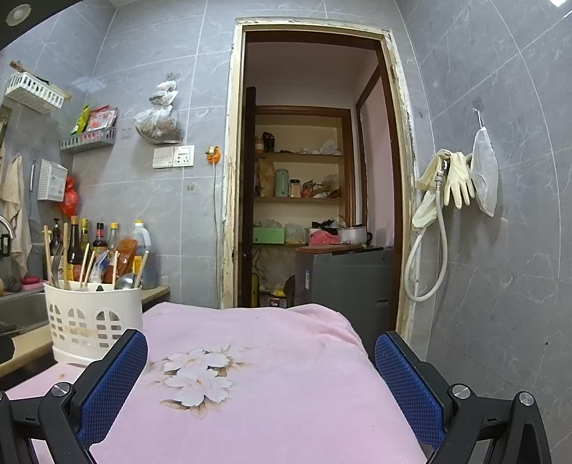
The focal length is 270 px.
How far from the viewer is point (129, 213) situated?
0.97 metres

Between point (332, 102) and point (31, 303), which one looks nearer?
point (31, 303)

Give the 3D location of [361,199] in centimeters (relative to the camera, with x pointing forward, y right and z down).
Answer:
(217.9, 62.3, -26.6)

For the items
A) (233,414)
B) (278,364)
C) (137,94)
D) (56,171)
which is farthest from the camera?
(137,94)

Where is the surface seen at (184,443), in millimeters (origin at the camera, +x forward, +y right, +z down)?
(191, -93, 202)

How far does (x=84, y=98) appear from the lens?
0.97 m

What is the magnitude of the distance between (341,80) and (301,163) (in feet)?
2.80

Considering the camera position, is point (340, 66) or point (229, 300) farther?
point (340, 66)

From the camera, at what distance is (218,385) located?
0.32 m

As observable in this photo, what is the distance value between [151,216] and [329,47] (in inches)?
65.99

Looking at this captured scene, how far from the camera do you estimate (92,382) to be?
2.38 inches

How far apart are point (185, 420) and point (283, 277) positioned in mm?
2078

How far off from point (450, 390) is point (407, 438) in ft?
0.72

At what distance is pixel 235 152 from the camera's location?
100.8 centimetres

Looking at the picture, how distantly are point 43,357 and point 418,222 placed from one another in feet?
3.62

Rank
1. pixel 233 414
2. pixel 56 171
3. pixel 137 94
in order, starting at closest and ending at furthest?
pixel 233 414 < pixel 56 171 < pixel 137 94

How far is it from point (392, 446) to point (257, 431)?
14.0cm

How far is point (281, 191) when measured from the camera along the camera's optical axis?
2.30m

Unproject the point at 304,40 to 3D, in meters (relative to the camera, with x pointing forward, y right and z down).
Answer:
(1.140, 0.117, -0.974)

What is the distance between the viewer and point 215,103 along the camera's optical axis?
99.7 centimetres

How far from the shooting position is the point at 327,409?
0.879ft

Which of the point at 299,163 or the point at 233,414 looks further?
the point at 299,163

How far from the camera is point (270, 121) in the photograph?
2.36 m
